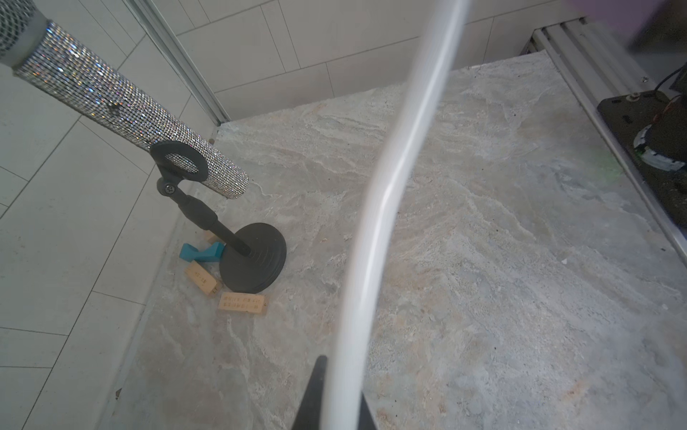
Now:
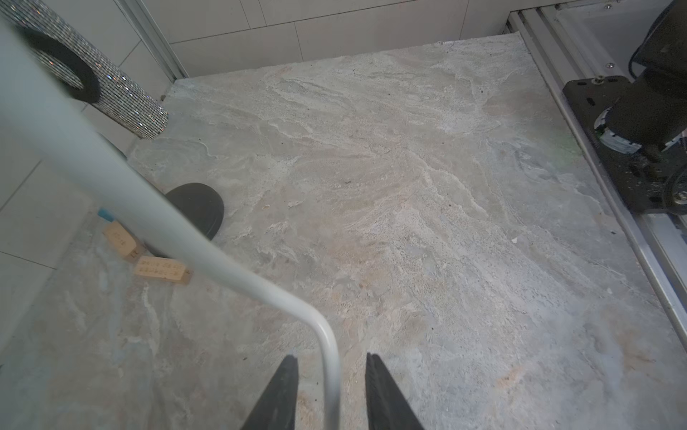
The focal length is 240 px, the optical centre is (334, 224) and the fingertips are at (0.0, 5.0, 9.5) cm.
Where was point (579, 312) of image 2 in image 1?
[636, 328]
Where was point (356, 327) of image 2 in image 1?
[424, 349]
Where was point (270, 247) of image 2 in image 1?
[334, 278]
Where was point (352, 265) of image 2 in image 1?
[412, 292]
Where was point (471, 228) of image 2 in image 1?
[520, 251]
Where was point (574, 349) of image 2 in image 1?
[635, 363]
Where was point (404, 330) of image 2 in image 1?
[469, 350]
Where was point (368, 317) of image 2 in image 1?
[433, 340]
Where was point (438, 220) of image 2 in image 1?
[487, 245]
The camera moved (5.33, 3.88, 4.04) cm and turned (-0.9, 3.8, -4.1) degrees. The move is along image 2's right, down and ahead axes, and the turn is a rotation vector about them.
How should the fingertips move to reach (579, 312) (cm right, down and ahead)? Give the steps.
Same point in image 1: (636, 328)
Lens distortion: small, but non-square pixels can throw off triangulation
Estimated depth ≈ 22.3 cm
Right of the camera ≈ 22.9 cm
Down from the camera ≈ 7.6 cm
Offset = (right, down, depth) - fingertips = (22.9, 7.6, 22.3) - (0.0, 5.0, 9.5) = (22.9, 2.6, 12.8) cm
Between the fingers? no
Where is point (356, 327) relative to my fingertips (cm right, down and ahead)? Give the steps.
Same point in image 1: (424, 349)
Lens distortion: small
Without the rotation = (424, 349) rotated by (0.9, -3.8, 4.1) degrees = (397, 347)
Disparity in x = 397 - 356 = 41 px
Pixels from centre = 397 - 334 = 63 px
Depth = (focal length · move right - pixels from centre · move ahead) / disparity = (240 · 5.33 - 63 · 4.04) / 41 = (1279.2 - 254.52) / 41 = 1024.68 / 41 = 25.0 cm
Right of the camera ≈ 2.4 cm
Down from the camera ≈ 9.9 cm
Offset = (right, down, depth) - fingertips = (2.4, 9.9, 25.0) - (0.0, 5.0, 9.5) = (2.4, 4.9, 15.5) cm
Between the fingers? no
